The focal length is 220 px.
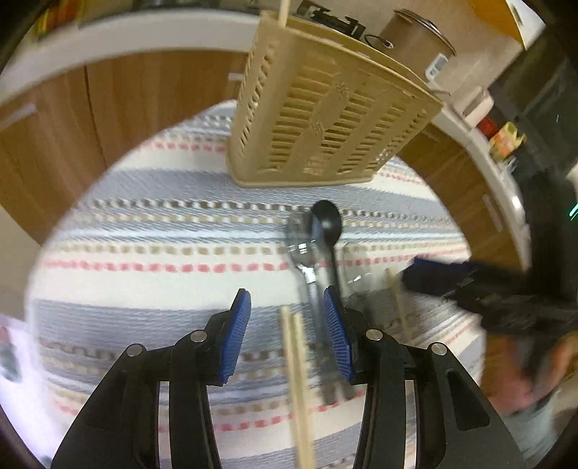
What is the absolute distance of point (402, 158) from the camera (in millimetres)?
618

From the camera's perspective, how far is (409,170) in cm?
32.8

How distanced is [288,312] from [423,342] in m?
0.168

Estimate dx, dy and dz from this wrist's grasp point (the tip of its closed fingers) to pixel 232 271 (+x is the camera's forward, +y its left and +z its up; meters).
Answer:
(0.035, 0.043, 0.010)

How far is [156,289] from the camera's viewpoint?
0.456ft

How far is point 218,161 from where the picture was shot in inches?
8.05

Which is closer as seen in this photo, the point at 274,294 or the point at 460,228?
the point at 274,294

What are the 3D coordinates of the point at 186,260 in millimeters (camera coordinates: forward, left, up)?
(156, 77, -16)

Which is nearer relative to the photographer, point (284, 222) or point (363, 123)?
point (363, 123)

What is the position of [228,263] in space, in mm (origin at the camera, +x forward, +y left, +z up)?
(168, 46, -19)

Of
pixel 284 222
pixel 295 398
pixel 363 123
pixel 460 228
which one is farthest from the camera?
pixel 460 228

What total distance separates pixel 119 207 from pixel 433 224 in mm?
400

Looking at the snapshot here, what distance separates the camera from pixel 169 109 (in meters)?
0.278

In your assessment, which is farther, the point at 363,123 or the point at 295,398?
the point at 363,123

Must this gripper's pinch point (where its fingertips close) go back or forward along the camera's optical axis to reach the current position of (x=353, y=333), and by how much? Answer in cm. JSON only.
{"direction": "back", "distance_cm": 6.0}

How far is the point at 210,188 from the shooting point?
0.188 meters

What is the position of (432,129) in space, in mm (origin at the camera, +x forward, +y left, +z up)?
(486, -416, 317)

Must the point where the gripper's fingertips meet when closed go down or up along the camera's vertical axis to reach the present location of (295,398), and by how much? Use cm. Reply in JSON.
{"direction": "down", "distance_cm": 8.6}

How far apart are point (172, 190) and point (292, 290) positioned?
5.30 inches

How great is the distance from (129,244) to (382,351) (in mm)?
179

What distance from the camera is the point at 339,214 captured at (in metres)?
0.201

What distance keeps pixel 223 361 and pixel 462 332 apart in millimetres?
338

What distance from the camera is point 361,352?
0.063m

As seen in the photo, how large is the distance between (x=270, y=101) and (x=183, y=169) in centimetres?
11.0

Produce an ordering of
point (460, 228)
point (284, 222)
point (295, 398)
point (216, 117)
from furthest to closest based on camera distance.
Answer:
point (460, 228) > point (216, 117) > point (284, 222) > point (295, 398)

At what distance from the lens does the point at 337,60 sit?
0.094m

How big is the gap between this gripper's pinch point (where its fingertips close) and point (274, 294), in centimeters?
4.2
